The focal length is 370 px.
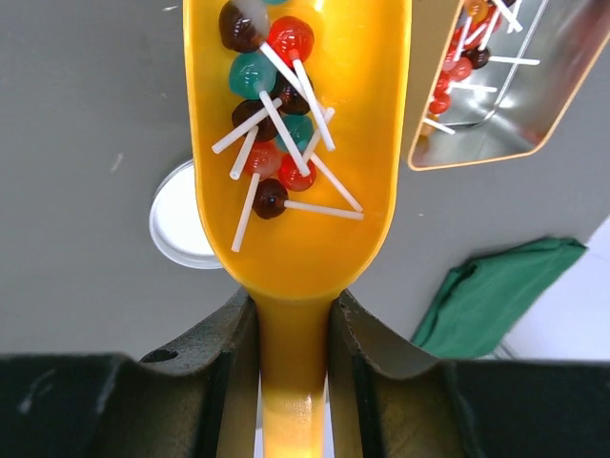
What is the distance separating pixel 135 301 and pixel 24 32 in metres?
0.169

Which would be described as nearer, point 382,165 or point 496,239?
point 382,165

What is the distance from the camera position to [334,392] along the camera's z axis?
0.099 m

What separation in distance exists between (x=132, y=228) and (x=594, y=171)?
47.5cm

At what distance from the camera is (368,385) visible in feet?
0.180

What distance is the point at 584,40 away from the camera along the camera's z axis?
0.222 meters

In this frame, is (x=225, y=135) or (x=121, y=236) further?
(x=121, y=236)

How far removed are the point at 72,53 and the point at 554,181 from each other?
0.434 meters

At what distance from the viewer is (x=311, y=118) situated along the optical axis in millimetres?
127

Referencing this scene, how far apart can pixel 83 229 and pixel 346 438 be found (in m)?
0.190

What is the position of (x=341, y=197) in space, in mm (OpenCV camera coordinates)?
(13, -12, 130)

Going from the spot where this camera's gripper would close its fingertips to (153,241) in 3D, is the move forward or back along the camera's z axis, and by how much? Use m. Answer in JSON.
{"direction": "forward", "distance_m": 0.081}

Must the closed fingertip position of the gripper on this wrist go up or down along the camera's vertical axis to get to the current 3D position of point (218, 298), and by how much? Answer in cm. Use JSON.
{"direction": "down", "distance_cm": 3.1}

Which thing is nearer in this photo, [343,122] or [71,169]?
[343,122]

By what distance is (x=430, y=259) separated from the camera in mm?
390

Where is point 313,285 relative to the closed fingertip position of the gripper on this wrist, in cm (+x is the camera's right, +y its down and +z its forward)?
(0.6, -0.5, -4.0)

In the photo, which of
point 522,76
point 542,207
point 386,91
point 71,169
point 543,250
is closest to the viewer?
point 386,91

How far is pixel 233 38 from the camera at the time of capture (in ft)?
0.332

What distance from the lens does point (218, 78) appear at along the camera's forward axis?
0.349 ft

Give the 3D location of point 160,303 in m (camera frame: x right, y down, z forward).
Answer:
(-0.104, 0.051, 0.267)

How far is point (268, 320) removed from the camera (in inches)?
4.28

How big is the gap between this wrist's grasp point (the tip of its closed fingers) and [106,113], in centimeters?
11.9

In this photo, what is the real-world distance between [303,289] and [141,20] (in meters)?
0.134

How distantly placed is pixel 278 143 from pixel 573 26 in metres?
0.243

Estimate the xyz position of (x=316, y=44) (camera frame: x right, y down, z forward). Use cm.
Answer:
(0.4, -5.9, 11.6)

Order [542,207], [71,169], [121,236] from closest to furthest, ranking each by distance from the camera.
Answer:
[71,169] < [121,236] < [542,207]

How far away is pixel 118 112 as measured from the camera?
6.86 inches
